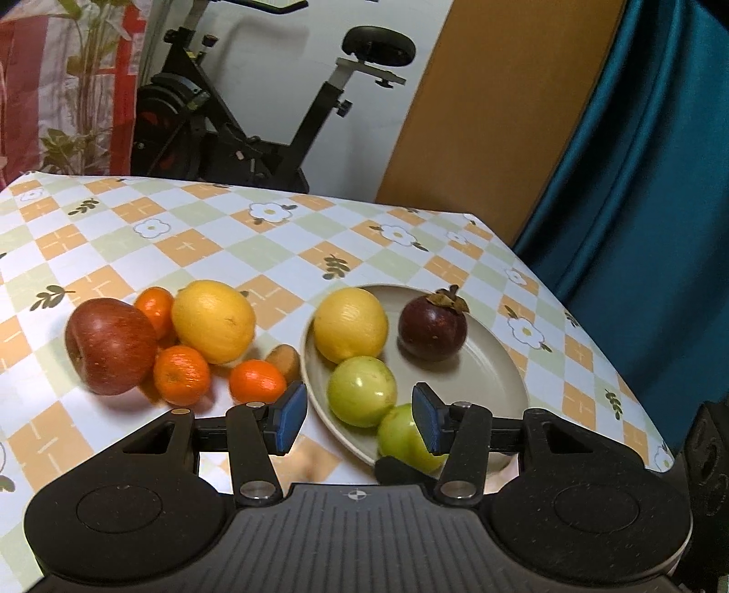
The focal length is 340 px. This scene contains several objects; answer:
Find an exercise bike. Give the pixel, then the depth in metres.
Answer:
[253, 141], 0.781 metres

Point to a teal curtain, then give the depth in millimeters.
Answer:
[638,183], 394 millimeters

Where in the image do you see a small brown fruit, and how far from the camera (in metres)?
[284,361], 0.224 metres

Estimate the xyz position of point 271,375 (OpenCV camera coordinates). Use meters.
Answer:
(-0.053, 0.041, 0.203)

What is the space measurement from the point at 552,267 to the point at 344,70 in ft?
2.436

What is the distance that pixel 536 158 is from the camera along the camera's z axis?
557mm

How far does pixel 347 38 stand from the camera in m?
0.649

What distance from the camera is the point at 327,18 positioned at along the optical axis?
0.882 metres

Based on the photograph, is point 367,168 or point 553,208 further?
point 367,168

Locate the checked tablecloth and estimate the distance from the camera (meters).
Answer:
(205, 242), 0.331 meters

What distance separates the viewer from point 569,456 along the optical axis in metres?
0.063

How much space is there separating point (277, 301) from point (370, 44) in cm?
74.7

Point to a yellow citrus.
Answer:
(214,322)

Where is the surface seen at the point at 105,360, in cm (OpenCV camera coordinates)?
(-14.1, 2.9, 15.1)

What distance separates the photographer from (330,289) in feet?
1.095

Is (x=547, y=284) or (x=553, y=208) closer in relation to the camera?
(x=553, y=208)

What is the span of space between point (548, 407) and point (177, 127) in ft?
3.958

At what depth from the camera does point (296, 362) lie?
9.05 inches

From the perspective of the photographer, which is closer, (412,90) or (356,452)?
(356,452)

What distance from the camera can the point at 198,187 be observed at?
0.421 meters

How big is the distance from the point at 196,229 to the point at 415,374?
10.93 inches

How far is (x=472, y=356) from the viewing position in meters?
0.309

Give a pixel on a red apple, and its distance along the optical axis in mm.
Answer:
(109,347), 153 mm
